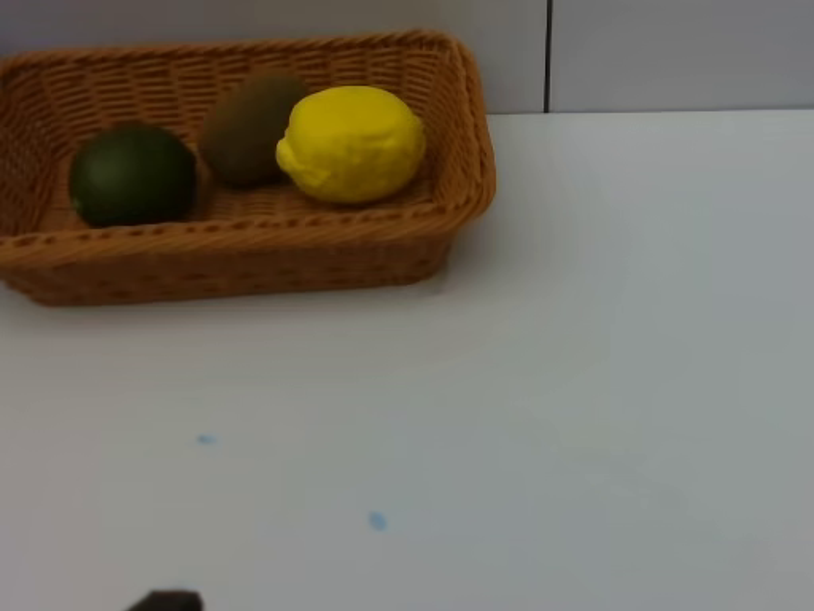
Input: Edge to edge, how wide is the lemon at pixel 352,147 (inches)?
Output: 3.3 in.
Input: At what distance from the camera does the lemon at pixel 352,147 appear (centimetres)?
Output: 54.0 cm.
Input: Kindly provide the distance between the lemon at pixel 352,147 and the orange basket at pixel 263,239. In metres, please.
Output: 0.093 m.
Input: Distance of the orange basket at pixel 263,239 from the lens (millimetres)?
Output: 478 mm.
